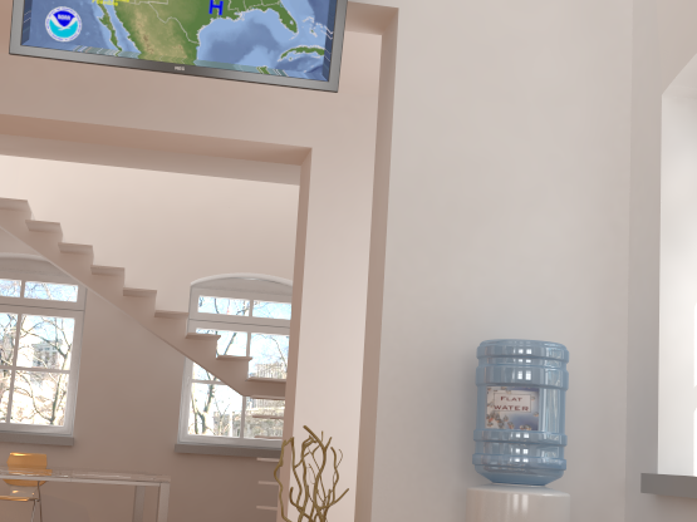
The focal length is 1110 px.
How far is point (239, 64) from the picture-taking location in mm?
4756

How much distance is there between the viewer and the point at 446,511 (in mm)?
4697

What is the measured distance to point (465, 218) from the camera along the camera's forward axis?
492 centimetres

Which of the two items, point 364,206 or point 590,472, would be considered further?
point 364,206

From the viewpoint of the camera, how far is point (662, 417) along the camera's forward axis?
462 cm

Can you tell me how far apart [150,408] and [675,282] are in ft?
23.1

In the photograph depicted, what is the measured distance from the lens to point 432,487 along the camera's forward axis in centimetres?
470

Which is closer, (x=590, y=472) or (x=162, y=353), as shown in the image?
(x=590, y=472)

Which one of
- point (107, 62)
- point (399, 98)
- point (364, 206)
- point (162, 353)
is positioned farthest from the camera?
point (162, 353)

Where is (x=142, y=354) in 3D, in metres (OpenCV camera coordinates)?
(-2.01, 0.91, 10.85)

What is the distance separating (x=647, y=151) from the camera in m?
4.95

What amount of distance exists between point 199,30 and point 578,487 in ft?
8.35

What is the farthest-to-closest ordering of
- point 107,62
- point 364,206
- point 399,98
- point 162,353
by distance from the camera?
point 162,353 → point 364,206 → point 399,98 → point 107,62

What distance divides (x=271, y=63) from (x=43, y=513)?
7.00 m

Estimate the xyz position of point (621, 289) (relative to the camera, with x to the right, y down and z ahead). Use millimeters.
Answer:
(1220, 126, 5008)

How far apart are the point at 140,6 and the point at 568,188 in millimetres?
2042

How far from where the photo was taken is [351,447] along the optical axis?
23.4 feet

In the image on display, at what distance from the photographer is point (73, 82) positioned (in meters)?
7.15

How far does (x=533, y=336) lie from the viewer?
193 inches

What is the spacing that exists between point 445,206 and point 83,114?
3.16 meters

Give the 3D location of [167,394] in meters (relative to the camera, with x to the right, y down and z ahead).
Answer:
(-1.76, 1.30, 10.84)

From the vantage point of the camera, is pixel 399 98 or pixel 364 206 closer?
pixel 399 98

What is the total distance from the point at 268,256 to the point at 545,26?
6.42 metres
